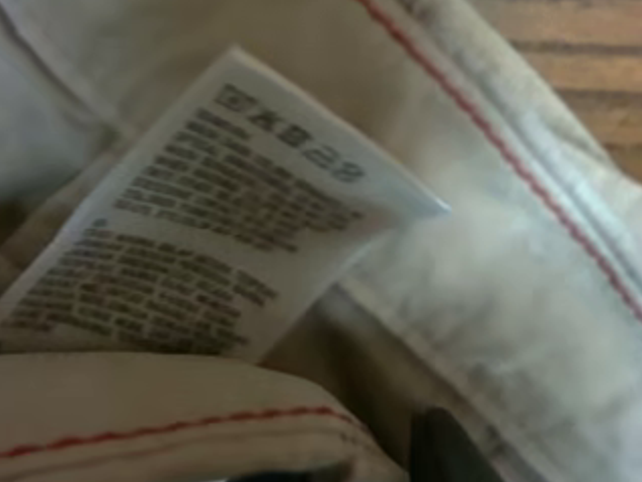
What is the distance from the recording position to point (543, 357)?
12.7 cm

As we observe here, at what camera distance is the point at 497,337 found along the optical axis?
4.92 inches

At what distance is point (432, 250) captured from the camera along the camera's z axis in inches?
4.64

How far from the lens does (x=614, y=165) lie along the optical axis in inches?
4.60

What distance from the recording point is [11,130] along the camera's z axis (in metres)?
0.104

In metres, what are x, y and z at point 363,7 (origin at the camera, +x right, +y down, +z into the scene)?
(0.007, -0.037, 0.101)

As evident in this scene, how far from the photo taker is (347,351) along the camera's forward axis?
12.4cm

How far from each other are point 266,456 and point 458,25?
0.071 meters

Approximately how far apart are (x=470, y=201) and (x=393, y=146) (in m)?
0.017

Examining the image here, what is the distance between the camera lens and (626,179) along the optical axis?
11.7cm

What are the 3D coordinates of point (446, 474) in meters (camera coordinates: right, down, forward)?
(0.014, 0.025, 0.072)

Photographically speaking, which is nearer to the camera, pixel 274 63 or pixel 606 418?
pixel 274 63

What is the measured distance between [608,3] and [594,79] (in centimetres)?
1.3

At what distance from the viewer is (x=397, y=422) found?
127mm

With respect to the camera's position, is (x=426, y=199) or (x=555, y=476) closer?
(x=426, y=199)

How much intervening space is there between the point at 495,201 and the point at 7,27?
0.083 metres

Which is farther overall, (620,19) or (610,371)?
(610,371)

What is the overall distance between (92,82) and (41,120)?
0.033 feet

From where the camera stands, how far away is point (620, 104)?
0.112 m

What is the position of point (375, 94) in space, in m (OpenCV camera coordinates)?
(0.009, -0.024, 0.106)

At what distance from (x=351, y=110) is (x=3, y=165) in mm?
56
